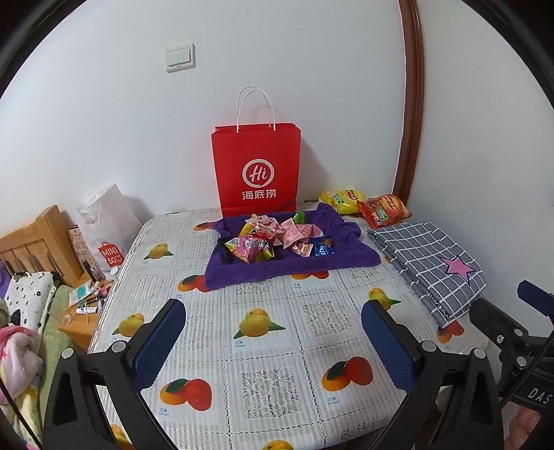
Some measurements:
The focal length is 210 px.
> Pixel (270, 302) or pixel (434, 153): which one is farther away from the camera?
I think pixel (434, 153).
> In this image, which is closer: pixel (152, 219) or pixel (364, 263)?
Going with pixel (364, 263).
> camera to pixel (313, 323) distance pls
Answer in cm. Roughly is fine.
About 35 centimetres.
